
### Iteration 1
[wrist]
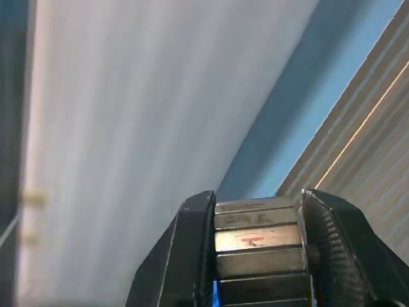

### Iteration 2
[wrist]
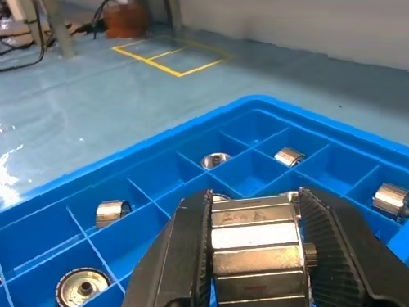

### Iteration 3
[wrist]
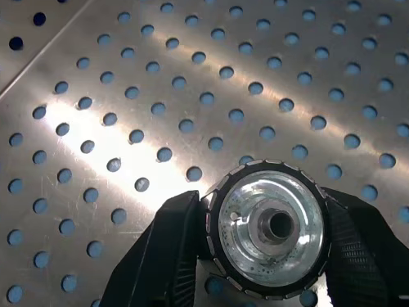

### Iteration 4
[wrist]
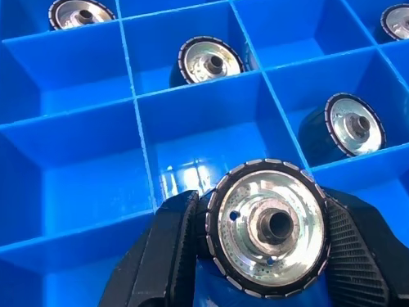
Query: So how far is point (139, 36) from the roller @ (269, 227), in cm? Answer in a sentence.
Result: Measured in 3D, the distance from point (139, 36) to the roller @ (269, 227) is 11.3cm.
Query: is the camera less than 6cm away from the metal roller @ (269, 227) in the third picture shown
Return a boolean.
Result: False
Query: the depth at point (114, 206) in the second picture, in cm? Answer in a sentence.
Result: The z-distance from the camera to point (114, 206) in the second picture is 26.7cm.
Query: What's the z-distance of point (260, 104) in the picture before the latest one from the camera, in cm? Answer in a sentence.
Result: Point (260, 104) in the picture before the latest one lies at roughly 14.6cm from the camera.
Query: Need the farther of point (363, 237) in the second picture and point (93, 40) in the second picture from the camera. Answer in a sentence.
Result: Out of point (363, 237) in the second picture and point (93, 40) in the second picture, the one further from the camera is point (93, 40) in the second picture.
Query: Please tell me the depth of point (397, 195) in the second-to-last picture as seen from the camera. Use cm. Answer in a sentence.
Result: The picture puts point (397, 195) in the second-to-last picture at a depth of 12.6cm.
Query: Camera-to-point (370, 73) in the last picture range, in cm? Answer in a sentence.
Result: The camera is separated from point (370, 73) in the last picture by 14.4cm.
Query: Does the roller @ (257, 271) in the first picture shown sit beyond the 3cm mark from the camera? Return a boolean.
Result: True
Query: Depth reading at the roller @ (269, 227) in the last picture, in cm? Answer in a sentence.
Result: The picture puts the roller @ (269, 227) in the last picture at a depth of 8.0cm.
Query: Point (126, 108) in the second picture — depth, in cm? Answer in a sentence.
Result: From where the picture was taken, point (126, 108) in the second picture is about 54.9cm away.
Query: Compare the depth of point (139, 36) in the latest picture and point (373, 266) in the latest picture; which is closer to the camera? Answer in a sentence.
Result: In the depth comparison of point (139, 36) in the latest picture and point (373, 266) in the latest picture, the closer one is point (373, 266) in the latest picture.
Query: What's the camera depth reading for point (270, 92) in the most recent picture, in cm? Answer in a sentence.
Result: The distance from the camera to point (270, 92) in the most recent picture comes out to 12.8cm.
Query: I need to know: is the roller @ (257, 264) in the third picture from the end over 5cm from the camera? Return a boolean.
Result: True
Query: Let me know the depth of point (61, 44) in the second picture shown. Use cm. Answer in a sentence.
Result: In camera coordinates, point (61, 44) in the second picture shown has a depth of 79.0cm.
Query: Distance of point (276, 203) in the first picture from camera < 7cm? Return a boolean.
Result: False
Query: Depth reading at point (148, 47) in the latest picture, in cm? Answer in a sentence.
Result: Judging by eye, point (148, 47) in the latest picture is 15.9cm from the camera.
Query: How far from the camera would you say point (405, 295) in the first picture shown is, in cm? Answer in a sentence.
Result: Point (405, 295) in the first picture shown sits 5.8cm from the camera.
